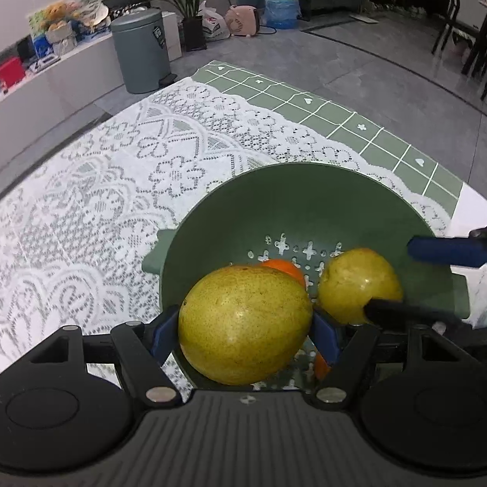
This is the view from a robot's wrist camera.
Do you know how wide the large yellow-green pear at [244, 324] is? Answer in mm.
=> The large yellow-green pear at [244, 324] has a width of 65 millimetres.
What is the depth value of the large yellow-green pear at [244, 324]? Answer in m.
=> The distance between the lens and the large yellow-green pear at [244, 324] is 0.120 metres.
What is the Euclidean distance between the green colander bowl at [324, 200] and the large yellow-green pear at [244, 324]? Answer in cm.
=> The actual distance between the green colander bowl at [324, 200] and the large yellow-green pear at [244, 324] is close to 15.8 centimetres.
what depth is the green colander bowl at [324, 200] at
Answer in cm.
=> Looking through the camera, the green colander bowl at [324, 200] is about 24.4 centimetres away.
